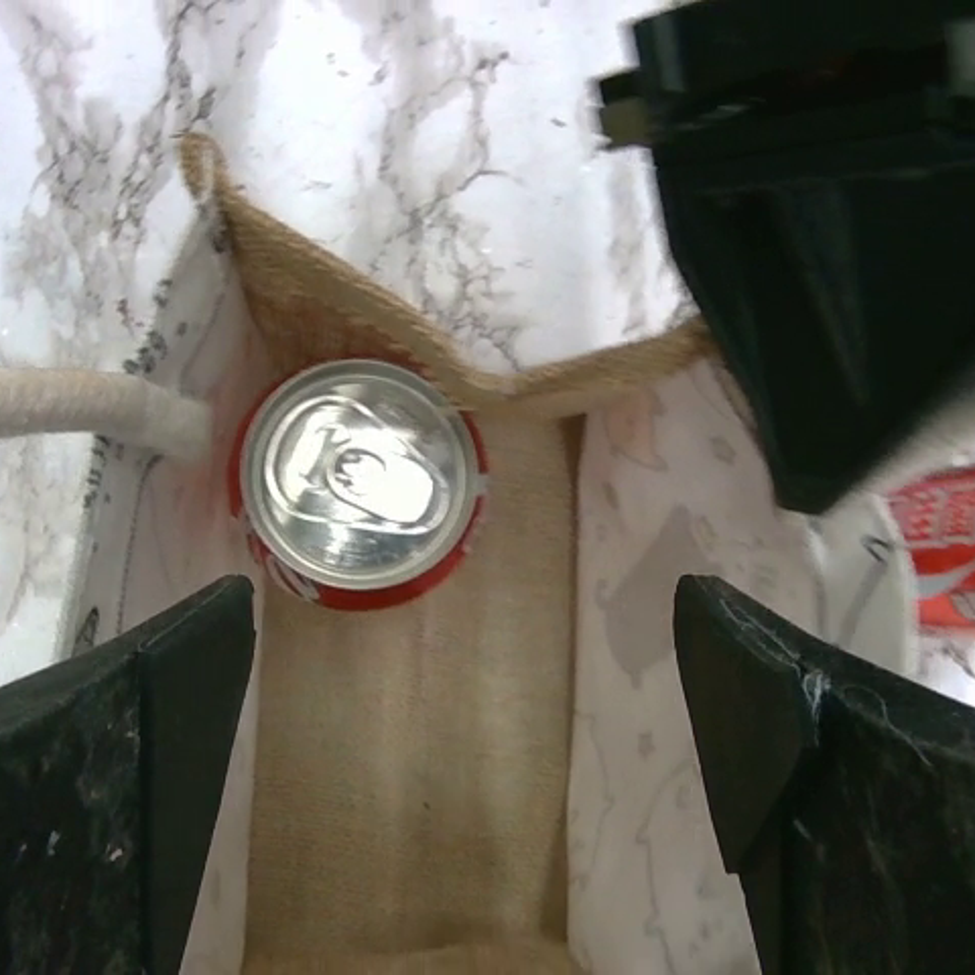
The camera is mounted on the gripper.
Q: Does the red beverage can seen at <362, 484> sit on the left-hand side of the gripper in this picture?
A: Yes.
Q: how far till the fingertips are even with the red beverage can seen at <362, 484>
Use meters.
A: ~0.039 m.
